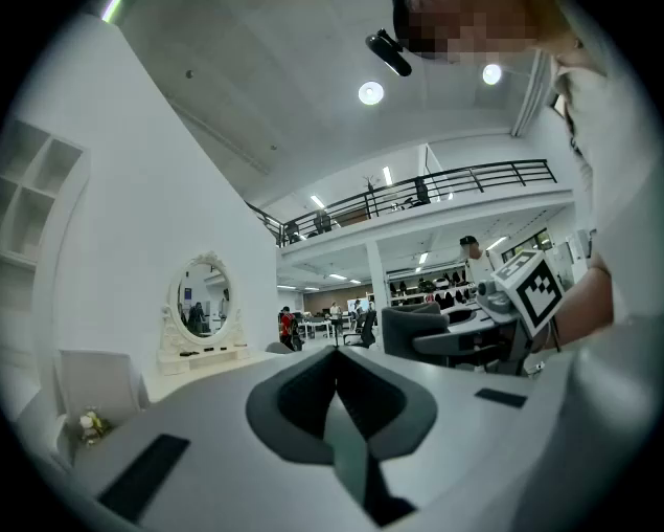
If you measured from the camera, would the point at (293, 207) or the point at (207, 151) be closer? The point at (207, 151)
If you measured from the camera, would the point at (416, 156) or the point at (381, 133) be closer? The point at (381, 133)
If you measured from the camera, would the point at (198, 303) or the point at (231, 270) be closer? The point at (198, 303)
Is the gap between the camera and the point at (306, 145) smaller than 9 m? Yes
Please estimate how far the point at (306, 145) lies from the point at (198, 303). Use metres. ~4.4 m
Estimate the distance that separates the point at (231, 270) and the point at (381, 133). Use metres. ~4.4 m
